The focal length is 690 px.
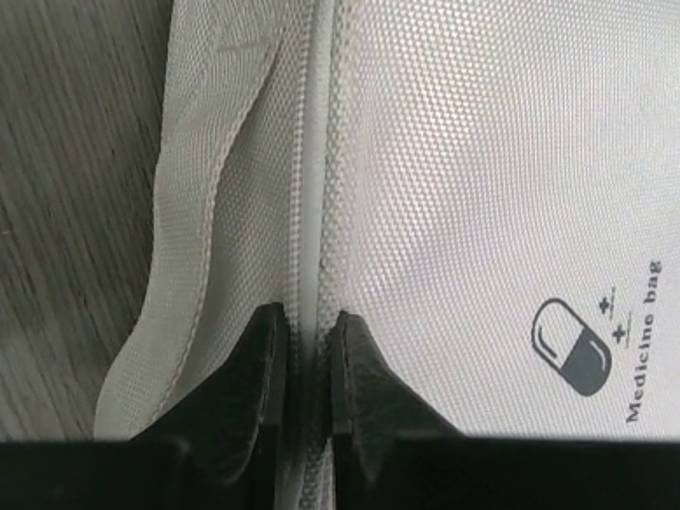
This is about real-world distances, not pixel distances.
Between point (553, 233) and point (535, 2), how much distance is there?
0.054 metres

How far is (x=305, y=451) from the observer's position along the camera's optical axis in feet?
0.437

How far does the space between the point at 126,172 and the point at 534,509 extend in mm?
195

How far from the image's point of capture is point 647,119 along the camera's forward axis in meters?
0.183

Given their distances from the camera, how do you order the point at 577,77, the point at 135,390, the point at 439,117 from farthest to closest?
the point at 135,390
the point at 577,77
the point at 439,117

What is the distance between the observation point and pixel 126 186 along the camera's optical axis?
8.29 inches

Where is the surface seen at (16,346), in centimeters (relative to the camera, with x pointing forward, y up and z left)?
(20.1, -2.7, 9.6)

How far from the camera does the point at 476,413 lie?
17.2cm

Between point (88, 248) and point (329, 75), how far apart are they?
4.65 inches

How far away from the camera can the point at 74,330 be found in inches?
8.27

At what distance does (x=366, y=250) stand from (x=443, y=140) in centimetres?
2.7

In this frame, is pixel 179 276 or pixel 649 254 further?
pixel 649 254

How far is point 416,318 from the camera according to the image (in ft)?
0.498

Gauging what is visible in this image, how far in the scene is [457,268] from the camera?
153mm

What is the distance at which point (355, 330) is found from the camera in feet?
0.408

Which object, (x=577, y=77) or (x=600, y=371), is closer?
(x=577, y=77)

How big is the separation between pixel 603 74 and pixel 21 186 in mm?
159

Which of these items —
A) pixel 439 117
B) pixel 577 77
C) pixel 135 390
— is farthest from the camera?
pixel 135 390

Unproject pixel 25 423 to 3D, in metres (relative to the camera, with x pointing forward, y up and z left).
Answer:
(0.207, -0.051, 0.096)

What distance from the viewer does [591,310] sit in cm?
18.3

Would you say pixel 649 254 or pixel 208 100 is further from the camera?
pixel 649 254

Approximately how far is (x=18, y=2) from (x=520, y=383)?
168 mm

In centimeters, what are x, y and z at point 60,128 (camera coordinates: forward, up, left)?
(19.6, 3.7, 8.1)
